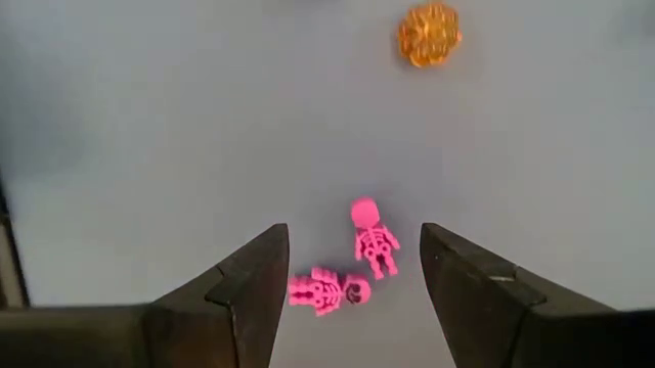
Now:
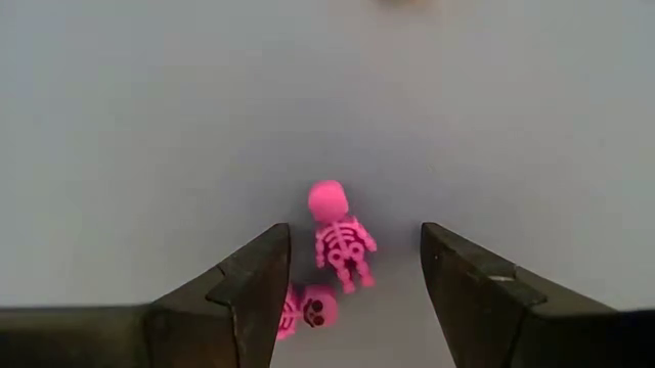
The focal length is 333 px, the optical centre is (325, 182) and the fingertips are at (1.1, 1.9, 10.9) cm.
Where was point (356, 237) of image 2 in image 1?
[385, 239]
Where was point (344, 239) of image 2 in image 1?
[376, 240]
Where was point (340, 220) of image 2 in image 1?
[373, 226]
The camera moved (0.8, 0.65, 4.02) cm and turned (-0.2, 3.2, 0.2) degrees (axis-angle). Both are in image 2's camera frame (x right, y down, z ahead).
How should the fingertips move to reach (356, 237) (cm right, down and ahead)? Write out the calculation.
Same point in image 1: (385, 239)
Lens distortion: small
With the camera's turn undone = (385, 239) rotated by (0.2, -3.2, -0.2) degrees = (366, 237)
Disparity in x = 366 − 356 = 10 px
Pixels from centre = 366 − 325 = 41 px
Depth = (focal length × move right − pixels from centre × move ahead) / disparity = (333 × 0.8 − 41 × 4.02) / 10 = (266.4 − 164.82) / 10 = 101.58 / 10 = 10.2 cm
Right of the camera = (x − centre x) × depth / focal length = (356 − 325) × 10.2 / 333 = 0.9 cm
Down from the camera = (y − centre y) × depth / focal length = (237 − 182) × 10.2 / 333 = 1.7 cm
From the fingertips = (right, down, depth) − fingertips = (0.9, 1.7, 10.2) − (1.1, 1.9, 10.9) = (-0.2, -0.2, -0.7) cm
Is that point where the fingertips would close? yes
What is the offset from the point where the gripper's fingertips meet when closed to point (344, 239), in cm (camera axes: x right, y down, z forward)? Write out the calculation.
Same point in image 1: (376, 240)
Lens distortion: small
With the camera's turn undone = (376, 240) rotated by (0.2, -3.2, -0.2) degrees = (357, 238)
Disparity in x = 357 − 344 = 13 px
Pixels from centre = 357 − 325 = 32 px
Depth = (focal length × move right − pixels from centre × move ahead) / disparity = (333 × 0.8 − 32 × 4.02) / 13 = (266.4 − 128.64) / 13 = 137.76 / 13 = 10.6 cm
Right of the camera = (x − centre x) × depth / focal length = (344 − 325) × 10.6 / 333 = 0.6 cm
Down from the camera = (y − centre y) × depth / focal length = (239 − 182) × 10.6 / 333 = 1.8 cm
From the fingertips = (right, down, depth) − fingertips = (0.6, 1.8, 10.6) − (1.1, 1.9, 10.9) = (-0.5, -0.1, -0.3) cm
Is that point where the fingertips would close? yes
